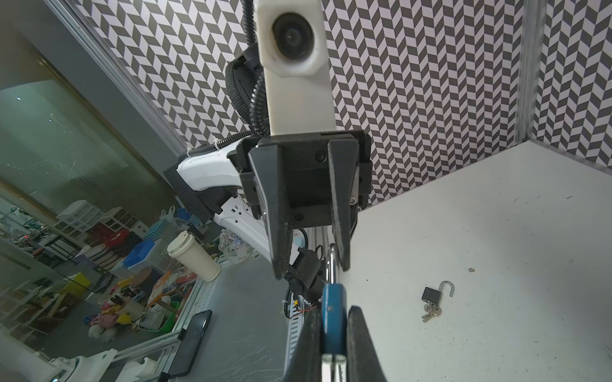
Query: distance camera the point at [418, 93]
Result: Roughly 62.9 cm from the viewpoint.
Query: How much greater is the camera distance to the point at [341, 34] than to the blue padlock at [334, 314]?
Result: 46.0 cm behind.
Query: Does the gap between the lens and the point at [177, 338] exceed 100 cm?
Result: No
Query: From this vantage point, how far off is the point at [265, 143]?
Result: Roughly 13.6 cm.
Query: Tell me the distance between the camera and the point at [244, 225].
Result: That's 46.1 cm.
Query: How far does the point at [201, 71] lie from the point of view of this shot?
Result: 56.2 cm or so.
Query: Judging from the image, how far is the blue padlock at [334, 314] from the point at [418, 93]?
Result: About 69.6 cm.
